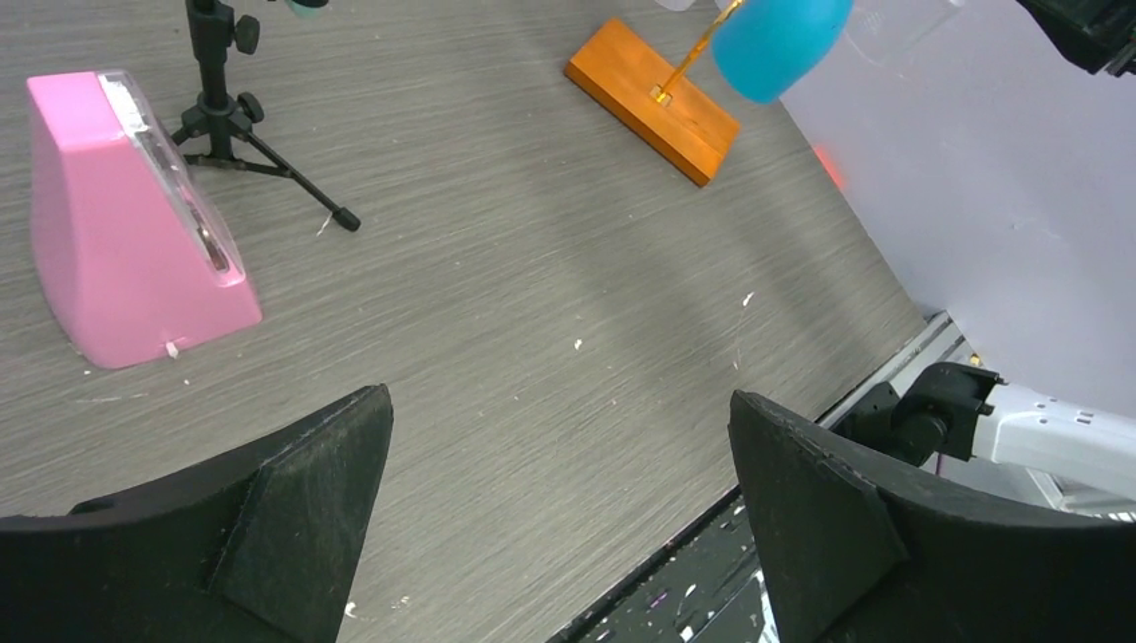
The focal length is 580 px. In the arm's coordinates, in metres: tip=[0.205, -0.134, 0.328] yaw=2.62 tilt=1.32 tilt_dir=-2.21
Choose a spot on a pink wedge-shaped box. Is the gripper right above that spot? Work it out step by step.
Pink wedge-shaped box: pixel (148, 287)
Where the gripper would land: (381, 518)
Offset right in the image ≈ -0.156 m
Offset up in the image ≈ 0.110 m
Image right, in the arm's axes = (cos(yaw), sin(yaw)) = (cos(2.62), sin(2.62)) = (-0.867, 0.498)
Image up, in the arm's axes = (-sin(yaw), cos(yaw)) = (-0.498, -0.867)
Move = offset right · image right + offset up · image up = -0.156 · (-0.867, 0.498) + 0.110 · (-0.498, -0.867) = (0.080, -0.173) m
Goal = tip + move = (0.205, -0.134) + (0.080, -0.173) = (0.285, -0.307) m
Distance to move = √(0.080² + (-0.173)²) = 0.191 m
Lined up (within 0.02 m)? 0.191 ≥ 0.02, so no
